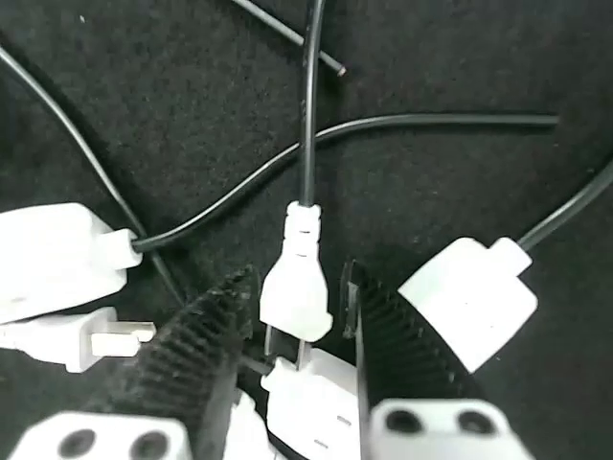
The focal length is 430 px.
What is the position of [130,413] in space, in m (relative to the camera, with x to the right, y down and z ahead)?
(-0.031, 0.034, 0.079)

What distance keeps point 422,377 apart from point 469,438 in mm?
16

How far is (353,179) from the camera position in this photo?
13.4cm

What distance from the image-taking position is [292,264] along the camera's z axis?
120 millimetres

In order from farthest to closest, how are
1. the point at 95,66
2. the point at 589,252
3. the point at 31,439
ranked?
the point at 589,252 > the point at 95,66 > the point at 31,439

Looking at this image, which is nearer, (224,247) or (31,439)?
(31,439)

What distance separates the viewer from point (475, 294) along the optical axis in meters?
0.13

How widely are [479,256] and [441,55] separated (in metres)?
0.06

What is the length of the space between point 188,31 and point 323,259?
0.256 ft

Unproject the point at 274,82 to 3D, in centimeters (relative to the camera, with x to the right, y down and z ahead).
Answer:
(-0.8, -4.0, 12.5)

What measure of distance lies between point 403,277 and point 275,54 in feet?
0.27

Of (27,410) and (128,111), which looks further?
(27,410)

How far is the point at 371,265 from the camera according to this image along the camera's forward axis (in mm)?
144

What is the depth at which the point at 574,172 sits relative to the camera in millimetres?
136

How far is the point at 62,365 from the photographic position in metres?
0.15

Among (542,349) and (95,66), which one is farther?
(542,349)

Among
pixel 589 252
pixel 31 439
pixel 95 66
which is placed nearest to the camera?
pixel 31 439

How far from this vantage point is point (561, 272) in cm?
14.5

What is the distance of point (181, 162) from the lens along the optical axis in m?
0.13

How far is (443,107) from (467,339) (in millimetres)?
70

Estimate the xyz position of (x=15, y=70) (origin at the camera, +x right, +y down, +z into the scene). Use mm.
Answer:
(-78, -42, 120)

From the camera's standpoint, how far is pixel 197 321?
105 mm

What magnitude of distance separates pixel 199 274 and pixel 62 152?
54mm
